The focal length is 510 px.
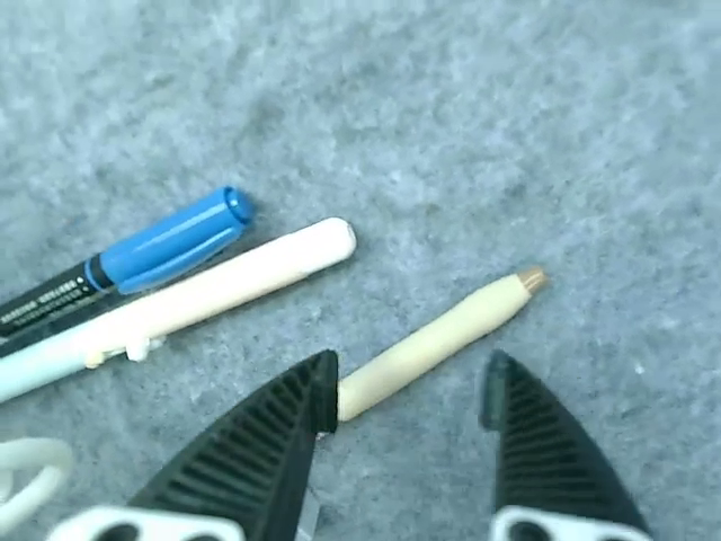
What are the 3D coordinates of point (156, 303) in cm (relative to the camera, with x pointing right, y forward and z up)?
(-5.9, 13.7, -0.9)

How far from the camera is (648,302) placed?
0.135m

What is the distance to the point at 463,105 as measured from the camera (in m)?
0.121

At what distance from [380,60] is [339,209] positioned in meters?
0.037

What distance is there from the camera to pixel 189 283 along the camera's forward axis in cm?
13.5

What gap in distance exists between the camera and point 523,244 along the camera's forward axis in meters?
0.132

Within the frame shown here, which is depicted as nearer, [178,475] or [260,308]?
[178,475]

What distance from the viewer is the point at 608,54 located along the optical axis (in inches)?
4.54

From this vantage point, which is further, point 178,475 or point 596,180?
point 596,180

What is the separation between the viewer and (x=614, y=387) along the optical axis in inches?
5.70

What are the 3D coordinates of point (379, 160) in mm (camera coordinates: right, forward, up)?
(1, 127, 28)

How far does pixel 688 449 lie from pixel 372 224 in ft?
0.376

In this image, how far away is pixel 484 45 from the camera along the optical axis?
0.117 metres

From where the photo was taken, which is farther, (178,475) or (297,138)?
(297,138)

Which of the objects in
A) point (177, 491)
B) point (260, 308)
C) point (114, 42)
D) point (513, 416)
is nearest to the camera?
point (177, 491)

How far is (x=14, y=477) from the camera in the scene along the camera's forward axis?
17.5 centimetres

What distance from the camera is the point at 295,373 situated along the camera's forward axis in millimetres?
117

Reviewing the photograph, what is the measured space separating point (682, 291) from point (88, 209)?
0.160 meters

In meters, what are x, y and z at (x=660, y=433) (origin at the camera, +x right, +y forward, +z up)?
(0.084, 0.149, -0.047)

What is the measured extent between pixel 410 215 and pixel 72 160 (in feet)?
0.295

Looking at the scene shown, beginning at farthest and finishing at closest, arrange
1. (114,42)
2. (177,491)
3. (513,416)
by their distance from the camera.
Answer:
1. (114,42)
2. (513,416)
3. (177,491)

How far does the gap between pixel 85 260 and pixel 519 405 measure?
0.116 meters

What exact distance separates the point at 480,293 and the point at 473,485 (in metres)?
0.068
